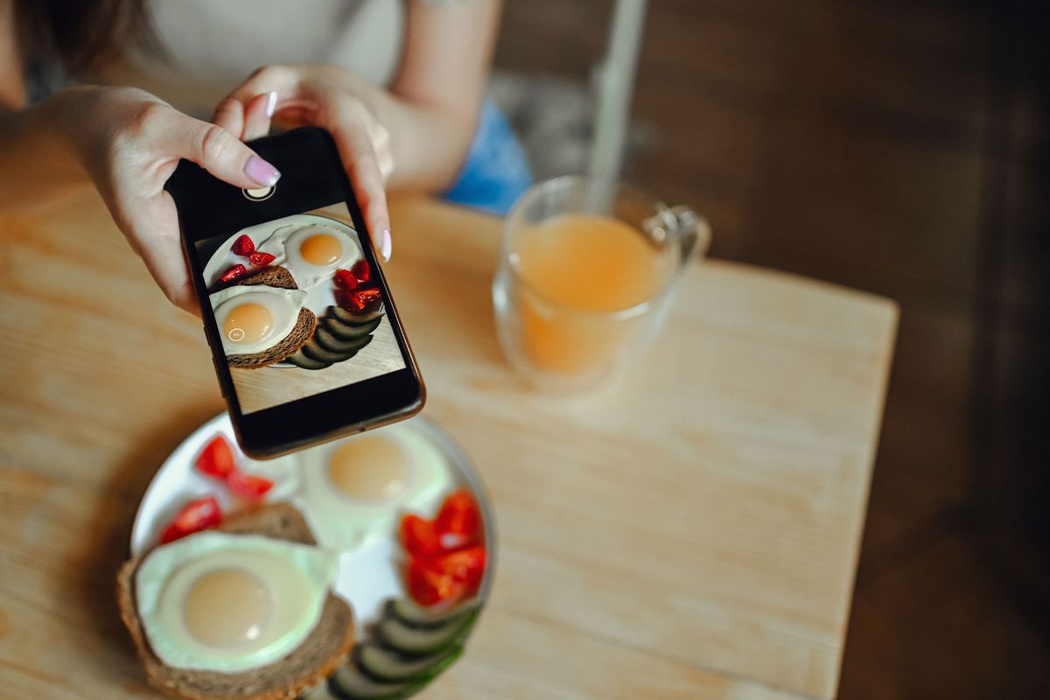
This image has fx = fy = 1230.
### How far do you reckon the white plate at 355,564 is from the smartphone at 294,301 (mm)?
255 mm

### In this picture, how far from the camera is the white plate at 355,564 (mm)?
699 mm

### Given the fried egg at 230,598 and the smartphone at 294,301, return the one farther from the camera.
the fried egg

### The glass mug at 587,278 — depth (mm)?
776 mm

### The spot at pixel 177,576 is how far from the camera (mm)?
656 mm

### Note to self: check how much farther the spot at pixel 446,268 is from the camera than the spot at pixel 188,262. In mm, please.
316 mm

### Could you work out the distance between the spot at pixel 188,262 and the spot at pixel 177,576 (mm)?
209 mm

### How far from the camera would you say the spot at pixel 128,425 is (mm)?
759 mm

